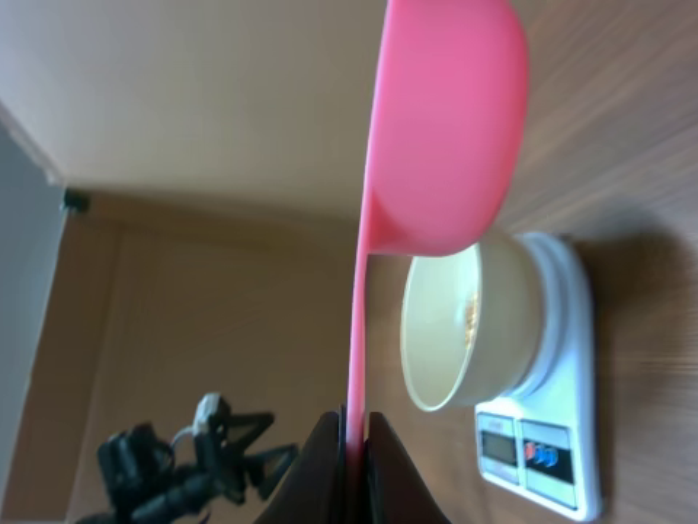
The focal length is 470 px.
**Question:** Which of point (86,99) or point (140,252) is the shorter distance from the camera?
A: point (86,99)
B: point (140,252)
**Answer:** A

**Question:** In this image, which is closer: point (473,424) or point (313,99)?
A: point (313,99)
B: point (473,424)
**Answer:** B

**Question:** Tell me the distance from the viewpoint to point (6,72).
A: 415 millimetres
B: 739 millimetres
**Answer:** B

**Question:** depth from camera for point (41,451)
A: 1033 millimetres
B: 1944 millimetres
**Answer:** A

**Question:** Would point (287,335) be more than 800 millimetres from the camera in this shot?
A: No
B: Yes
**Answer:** B

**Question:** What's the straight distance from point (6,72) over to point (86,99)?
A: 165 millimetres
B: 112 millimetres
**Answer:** B

